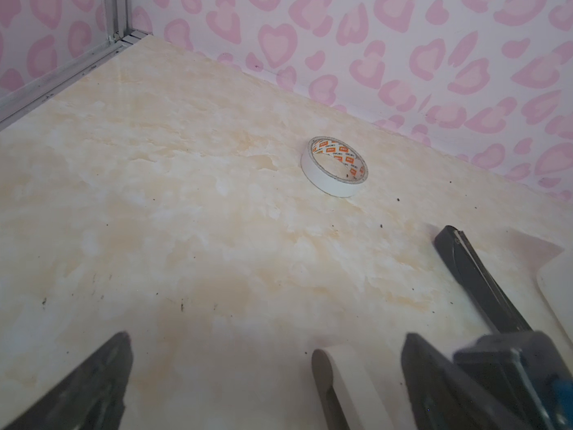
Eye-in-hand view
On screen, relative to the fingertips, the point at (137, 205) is higher.
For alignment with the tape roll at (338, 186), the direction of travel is right.
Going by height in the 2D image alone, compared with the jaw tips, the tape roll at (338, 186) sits higher.
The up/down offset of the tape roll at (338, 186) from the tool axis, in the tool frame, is 6.4cm down.
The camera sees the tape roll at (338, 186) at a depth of 35.2cm.
